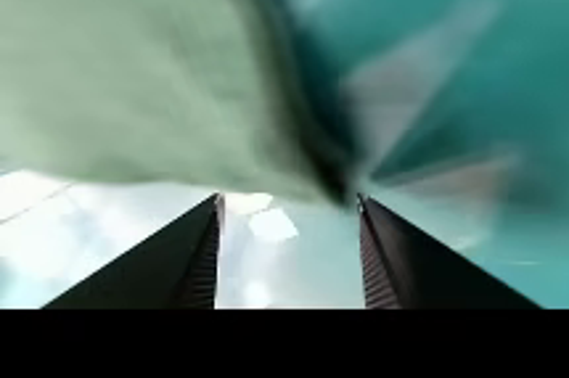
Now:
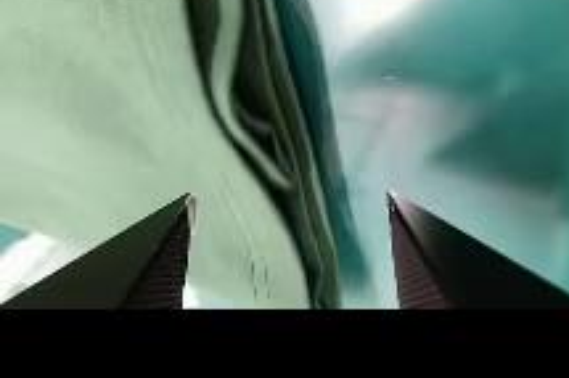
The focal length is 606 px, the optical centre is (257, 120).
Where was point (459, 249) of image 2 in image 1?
on the gripper
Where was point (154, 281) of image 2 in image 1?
on the gripper
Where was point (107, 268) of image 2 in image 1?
on the gripper
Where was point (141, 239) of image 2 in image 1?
on the gripper
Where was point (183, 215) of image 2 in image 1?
on the gripper
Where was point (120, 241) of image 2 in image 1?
on the gripper
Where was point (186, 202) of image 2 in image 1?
on the gripper
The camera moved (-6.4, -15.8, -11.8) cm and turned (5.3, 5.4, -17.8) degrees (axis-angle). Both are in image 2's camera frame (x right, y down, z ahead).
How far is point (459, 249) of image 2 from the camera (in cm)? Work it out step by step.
Same point in image 1: it moves with the camera, so can't triangulate
Estimated depth ≈ 13.2 cm
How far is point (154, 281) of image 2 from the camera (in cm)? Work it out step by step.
Same point in image 1: it moves with the camera, so can't triangulate
Estimated depth ≈ 13.2 cm
